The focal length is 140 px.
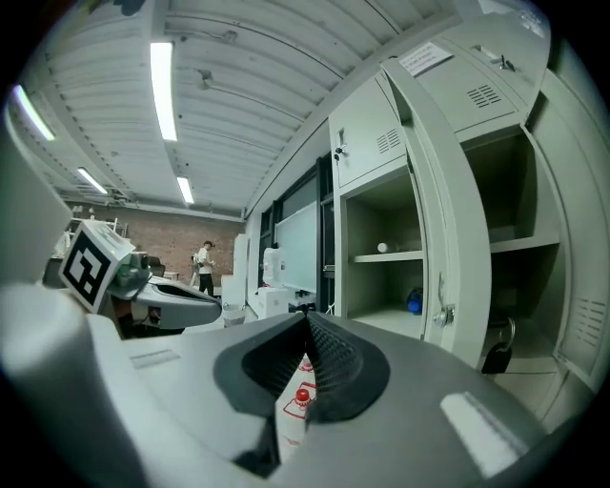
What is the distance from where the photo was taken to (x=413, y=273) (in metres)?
0.57

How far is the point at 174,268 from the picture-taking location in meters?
3.42

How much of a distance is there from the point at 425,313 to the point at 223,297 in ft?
13.55

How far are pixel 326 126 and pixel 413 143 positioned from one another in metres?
1.53

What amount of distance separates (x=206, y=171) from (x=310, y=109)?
90.68 inches

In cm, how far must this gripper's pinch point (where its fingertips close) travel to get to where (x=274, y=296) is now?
153.1

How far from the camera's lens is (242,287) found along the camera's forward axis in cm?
357.7

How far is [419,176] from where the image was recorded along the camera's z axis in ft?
0.85

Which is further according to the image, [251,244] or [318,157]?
[251,244]

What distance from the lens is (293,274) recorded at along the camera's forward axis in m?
2.33

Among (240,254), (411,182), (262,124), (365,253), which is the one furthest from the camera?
(240,254)

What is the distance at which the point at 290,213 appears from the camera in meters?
2.81

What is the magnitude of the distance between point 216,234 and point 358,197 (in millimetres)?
4826

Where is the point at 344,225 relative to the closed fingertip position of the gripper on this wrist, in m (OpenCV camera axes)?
(0.132, -0.109, 0.364)

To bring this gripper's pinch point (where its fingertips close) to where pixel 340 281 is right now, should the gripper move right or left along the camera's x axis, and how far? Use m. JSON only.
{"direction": "right", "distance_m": 0.112}

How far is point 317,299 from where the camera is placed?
5.060 feet

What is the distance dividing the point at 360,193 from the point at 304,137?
165.1 cm

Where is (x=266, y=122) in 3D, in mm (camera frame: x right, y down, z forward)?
(-529, -1551, 1512)

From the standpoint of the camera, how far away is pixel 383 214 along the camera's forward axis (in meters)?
0.69

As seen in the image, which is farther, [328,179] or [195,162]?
[195,162]

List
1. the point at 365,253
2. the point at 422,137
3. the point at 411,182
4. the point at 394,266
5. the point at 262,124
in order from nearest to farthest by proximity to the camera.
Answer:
the point at 422,137 → the point at 411,182 → the point at 365,253 → the point at 394,266 → the point at 262,124

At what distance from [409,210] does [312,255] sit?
1.43 meters

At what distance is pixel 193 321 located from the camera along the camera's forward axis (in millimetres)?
119

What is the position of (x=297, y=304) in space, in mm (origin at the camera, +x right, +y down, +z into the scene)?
(-155, 1033, 2266)

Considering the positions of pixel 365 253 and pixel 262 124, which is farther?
pixel 262 124

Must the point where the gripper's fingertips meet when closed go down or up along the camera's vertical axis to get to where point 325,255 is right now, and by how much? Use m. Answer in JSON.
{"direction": "down", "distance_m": 0.101}

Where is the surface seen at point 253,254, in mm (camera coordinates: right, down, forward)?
(-1473, 349, 3767)
